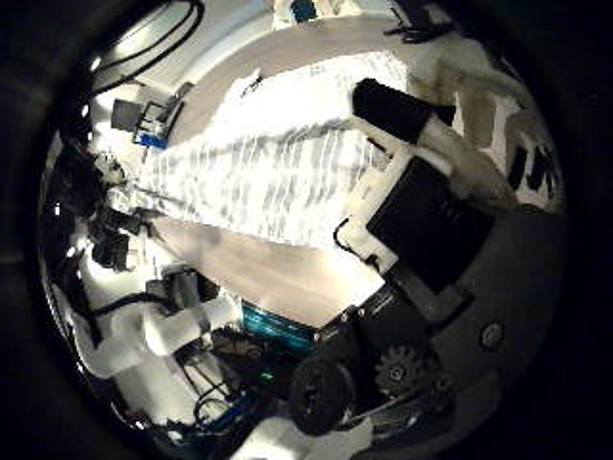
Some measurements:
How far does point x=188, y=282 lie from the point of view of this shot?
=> The depth is 43.9 in.
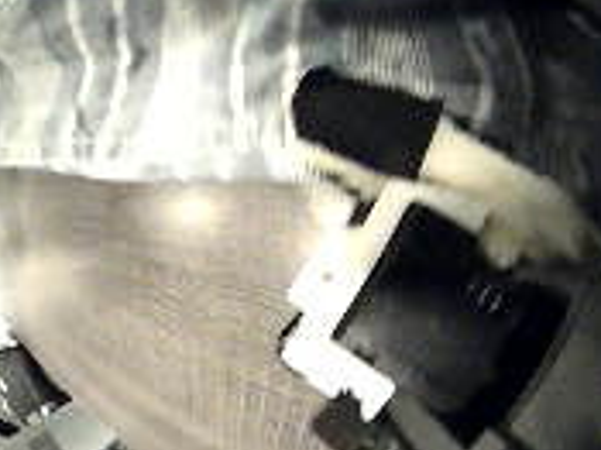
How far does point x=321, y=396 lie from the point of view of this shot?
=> The depth is 3.1 in.
